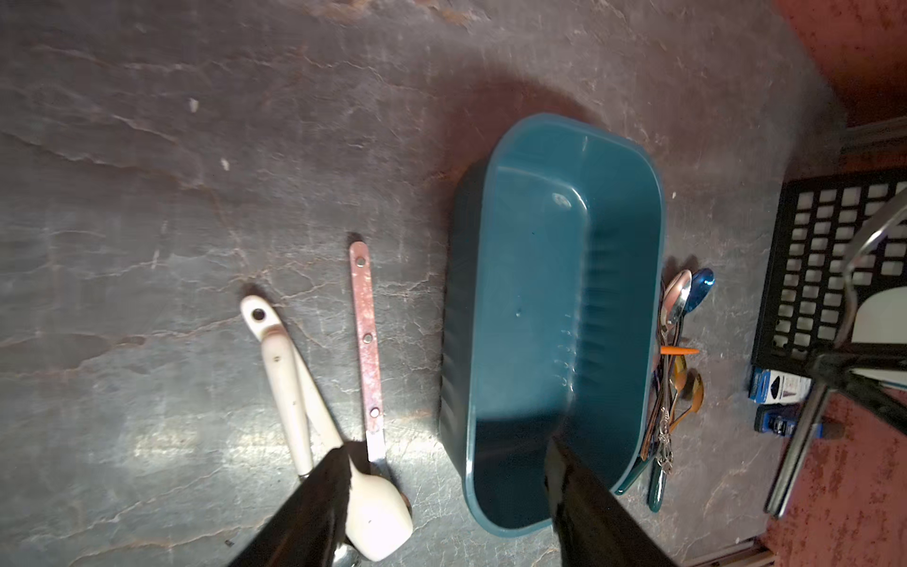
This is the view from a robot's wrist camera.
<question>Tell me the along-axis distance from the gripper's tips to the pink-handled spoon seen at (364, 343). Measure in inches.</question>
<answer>around 4.0 in</answer>
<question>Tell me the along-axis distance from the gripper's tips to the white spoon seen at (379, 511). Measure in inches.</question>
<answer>around 2.1 in</answer>
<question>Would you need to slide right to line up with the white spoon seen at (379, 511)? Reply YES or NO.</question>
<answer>NO</answer>
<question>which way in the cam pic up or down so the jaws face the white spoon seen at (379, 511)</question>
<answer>down</answer>
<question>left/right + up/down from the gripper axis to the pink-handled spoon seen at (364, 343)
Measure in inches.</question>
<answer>left 2.1 in, then down 1.4 in</answer>
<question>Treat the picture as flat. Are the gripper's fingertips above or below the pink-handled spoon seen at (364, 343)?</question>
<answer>below</answer>
